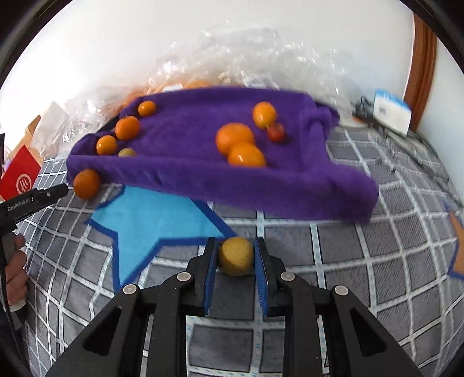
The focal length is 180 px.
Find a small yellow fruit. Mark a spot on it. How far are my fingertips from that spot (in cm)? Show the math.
Where the fingertips would meet: pixel (236, 247), depth ~ 12.9 cm
Small yellow fruit: pixel (235, 257), depth ~ 10.6 cm
Forward = object depth - fingertip depth = 10.6 - 12.9 = -2.3 cm
Right of the fingertips ~ -0.1 cm
Down from the fingertips ~ 0.0 cm
Total distance = sqrt(forward**2 + right**2 + down**2) = sqrt((-2.3)**2 + (-0.1)**2 + 0.0**2) = 2.3 cm
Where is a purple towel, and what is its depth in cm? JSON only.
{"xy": [203, 174], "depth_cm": 13.3}
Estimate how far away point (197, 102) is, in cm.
27.9
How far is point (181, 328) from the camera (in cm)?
4.9
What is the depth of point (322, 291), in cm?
6.9
